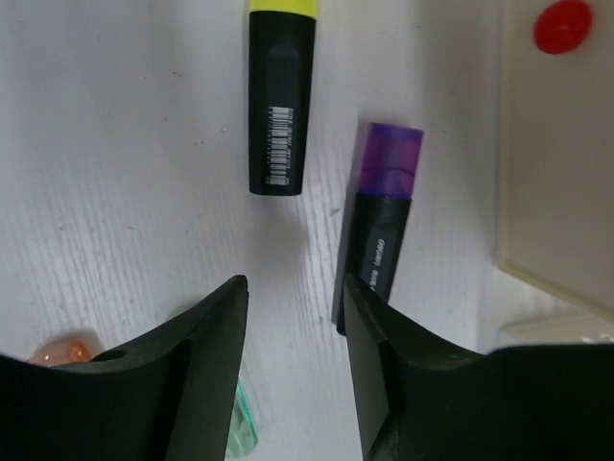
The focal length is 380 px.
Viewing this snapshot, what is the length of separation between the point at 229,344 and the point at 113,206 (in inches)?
3.56

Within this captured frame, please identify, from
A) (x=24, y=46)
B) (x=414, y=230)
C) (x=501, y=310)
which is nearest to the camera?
(x=24, y=46)

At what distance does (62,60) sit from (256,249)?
0.110 meters

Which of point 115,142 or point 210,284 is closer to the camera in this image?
point 115,142

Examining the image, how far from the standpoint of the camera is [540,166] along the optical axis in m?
0.171

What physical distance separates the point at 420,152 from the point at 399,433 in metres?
0.149

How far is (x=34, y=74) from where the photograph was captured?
0.148 m

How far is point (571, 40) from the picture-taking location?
0.142m

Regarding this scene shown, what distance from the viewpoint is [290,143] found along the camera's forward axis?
0.529ft

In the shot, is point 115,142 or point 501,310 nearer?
point 115,142

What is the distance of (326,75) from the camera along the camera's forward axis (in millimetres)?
170

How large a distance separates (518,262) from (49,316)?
228 millimetres

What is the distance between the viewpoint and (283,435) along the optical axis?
209 mm

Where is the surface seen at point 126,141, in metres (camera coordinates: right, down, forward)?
(-0.078, -0.039, 0.160)

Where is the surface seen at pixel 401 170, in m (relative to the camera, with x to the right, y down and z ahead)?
(0.042, -0.028, 0.170)

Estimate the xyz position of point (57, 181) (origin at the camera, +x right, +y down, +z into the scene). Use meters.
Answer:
(-0.106, -0.022, 0.158)

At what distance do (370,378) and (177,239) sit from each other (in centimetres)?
11.6

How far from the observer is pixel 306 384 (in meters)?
0.204

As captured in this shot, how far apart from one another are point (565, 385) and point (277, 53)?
0.149 metres

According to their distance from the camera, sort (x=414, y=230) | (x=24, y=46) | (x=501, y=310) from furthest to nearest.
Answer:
(x=501, y=310) → (x=414, y=230) → (x=24, y=46)

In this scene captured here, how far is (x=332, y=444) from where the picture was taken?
0.217 m

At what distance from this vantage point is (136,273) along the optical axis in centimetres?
17.3
